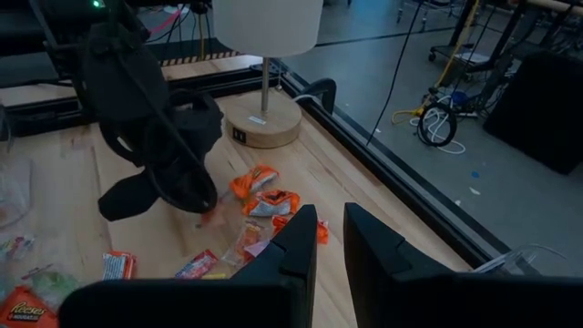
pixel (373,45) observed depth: 337.0 centimetres
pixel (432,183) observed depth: 173.5 centimetres
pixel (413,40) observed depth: 358.2 centimetres
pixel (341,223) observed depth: 41.4 centimetres
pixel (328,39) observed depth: 332.8 centimetres
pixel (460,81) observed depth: 272.7 centimetres
